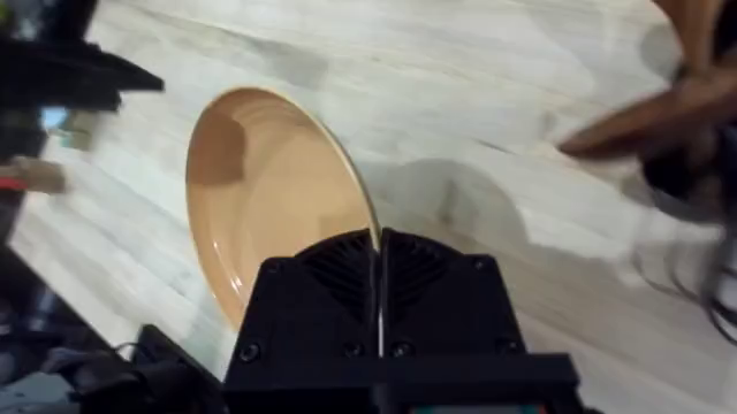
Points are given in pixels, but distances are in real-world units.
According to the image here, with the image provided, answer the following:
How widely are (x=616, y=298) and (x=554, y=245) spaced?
6.3 cm

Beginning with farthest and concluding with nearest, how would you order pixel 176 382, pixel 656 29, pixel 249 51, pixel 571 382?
pixel 249 51, pixel 176 382, pixel 656 29, pixel 571 382

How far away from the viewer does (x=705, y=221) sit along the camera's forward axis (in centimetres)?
29.3

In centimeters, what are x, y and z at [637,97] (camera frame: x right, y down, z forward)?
(22.5, -8.9, 35.8)

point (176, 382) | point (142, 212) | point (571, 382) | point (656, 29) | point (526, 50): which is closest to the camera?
point (571, 382)

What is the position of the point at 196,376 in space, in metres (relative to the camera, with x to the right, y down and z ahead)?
(-0.222, 0.221, 0.527)

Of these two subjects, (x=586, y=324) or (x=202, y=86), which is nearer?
(x=586, y=324)

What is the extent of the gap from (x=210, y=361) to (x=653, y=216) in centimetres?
51.0

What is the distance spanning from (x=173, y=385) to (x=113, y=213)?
1.040 feet

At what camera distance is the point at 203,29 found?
63.6 cm

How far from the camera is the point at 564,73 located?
38.8 cm

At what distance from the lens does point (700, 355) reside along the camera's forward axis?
31.6 centimetres

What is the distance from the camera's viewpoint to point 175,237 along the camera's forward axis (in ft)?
1.95

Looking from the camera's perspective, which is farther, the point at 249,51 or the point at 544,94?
the point at 249,51

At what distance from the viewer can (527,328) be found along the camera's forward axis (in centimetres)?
37.2

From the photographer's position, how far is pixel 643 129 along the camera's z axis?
15.2cm

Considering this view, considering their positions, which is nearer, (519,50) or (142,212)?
(519,50)

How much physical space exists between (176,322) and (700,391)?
0.57 m

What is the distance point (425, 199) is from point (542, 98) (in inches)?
5.78

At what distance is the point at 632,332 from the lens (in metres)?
0.34

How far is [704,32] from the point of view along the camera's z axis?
0.718 ft

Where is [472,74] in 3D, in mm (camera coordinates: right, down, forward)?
(101, -130, 429)

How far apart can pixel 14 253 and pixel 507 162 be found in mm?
901
